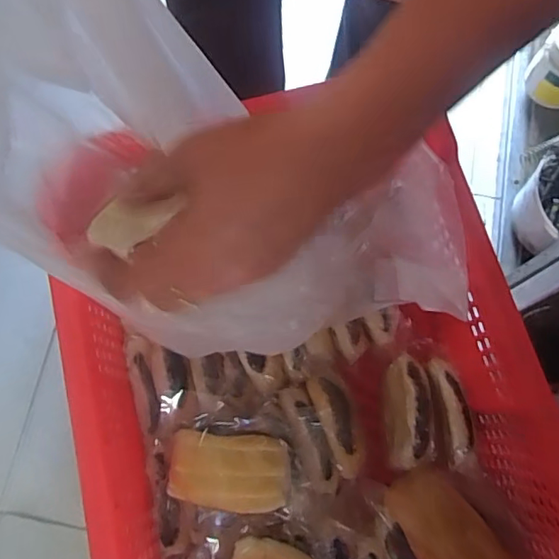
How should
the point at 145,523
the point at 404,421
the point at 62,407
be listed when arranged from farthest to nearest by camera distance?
the point at 62,407 → the point at 404,421 → the point at 145,523

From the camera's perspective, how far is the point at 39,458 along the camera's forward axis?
0.751 meters

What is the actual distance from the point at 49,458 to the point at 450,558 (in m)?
0.576

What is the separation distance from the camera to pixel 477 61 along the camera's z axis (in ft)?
0.767

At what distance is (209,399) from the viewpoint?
1.684 feet

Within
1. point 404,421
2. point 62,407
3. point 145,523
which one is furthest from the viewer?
point 62,407

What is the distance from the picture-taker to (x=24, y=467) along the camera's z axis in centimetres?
74.2

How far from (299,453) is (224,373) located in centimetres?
10.6

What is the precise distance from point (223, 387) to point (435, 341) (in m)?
0.221

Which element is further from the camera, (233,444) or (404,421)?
(404,421)

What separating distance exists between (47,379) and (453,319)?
0.608 meters

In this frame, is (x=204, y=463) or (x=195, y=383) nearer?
(x=204, y=463)

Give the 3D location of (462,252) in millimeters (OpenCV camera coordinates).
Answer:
(161, -24, 457)

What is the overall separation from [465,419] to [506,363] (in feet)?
0.310

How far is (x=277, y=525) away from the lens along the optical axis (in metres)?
0.470

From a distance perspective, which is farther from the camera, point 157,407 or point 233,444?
point 157,407

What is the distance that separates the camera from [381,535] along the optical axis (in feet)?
1.579

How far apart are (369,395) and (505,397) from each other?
0.161 metres

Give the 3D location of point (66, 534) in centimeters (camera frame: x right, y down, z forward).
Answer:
(-30.0, 36.0, 73.2)

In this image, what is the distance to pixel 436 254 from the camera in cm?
49.5

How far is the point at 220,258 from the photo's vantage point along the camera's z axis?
0.251 meters

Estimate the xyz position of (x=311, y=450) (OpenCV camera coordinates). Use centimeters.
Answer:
(3.0, 16.1, 49.0)

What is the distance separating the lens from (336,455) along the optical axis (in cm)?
49.6
